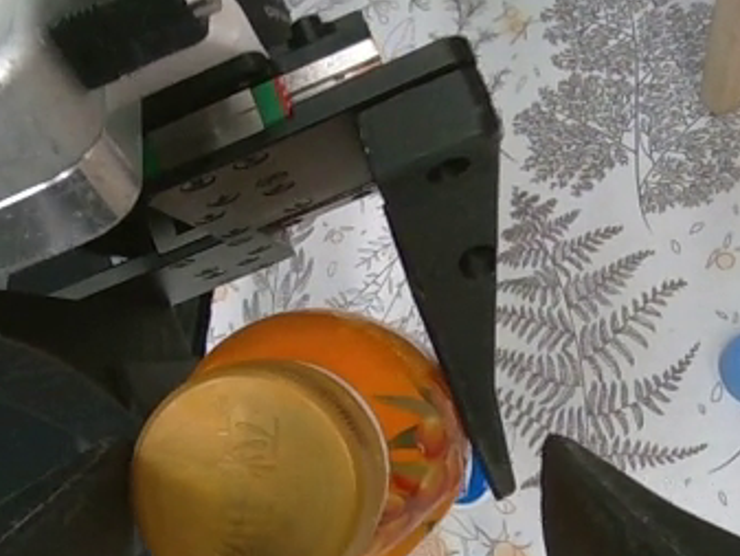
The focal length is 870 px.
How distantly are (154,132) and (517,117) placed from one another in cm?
30.6

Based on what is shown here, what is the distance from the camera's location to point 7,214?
0.096 m

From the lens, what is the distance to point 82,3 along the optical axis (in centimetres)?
9.3

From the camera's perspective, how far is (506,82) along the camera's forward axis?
43.7 cm

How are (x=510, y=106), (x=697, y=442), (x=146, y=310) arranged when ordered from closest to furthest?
(x=146, y=310) < (x=697, y=442) < (x=510, y=106)

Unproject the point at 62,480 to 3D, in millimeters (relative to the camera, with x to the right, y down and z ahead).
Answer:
(-43, 28, 117)

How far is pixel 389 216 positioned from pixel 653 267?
0.258 metres

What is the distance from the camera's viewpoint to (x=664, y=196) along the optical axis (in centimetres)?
39.6

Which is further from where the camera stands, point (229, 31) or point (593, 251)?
point (593, 251)

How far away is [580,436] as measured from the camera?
1.212ft

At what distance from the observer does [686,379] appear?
0.366m

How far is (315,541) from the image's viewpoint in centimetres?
12.6

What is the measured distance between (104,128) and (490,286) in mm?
101

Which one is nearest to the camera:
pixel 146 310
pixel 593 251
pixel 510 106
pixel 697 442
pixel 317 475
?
pixel 317 475

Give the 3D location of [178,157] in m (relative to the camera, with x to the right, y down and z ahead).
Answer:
(-0.032, -0.020, 0.147)

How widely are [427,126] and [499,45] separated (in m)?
0.323

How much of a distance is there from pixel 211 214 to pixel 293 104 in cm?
3.3

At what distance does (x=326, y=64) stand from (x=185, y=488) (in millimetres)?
73

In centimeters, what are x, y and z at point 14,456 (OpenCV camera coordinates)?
(-18.6, 9.3, 43.8)

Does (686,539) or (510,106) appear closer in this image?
(686,539)

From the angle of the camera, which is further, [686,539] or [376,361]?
[376,361]

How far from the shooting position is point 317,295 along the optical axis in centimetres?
42.4

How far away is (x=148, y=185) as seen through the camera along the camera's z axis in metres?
0.149
